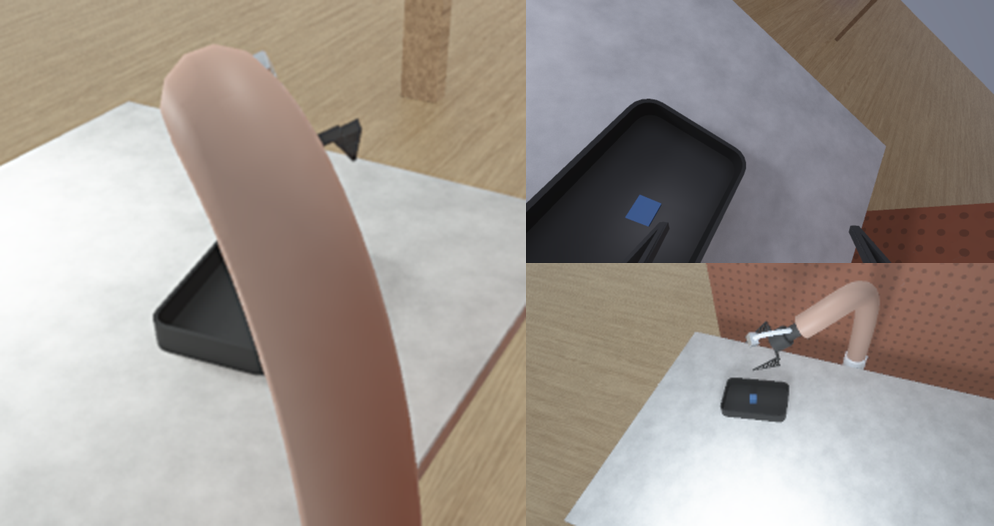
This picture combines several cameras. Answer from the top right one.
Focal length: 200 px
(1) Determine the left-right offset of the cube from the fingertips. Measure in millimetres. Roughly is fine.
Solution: left: 123
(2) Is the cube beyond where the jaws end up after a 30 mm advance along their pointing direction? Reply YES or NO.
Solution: YES.
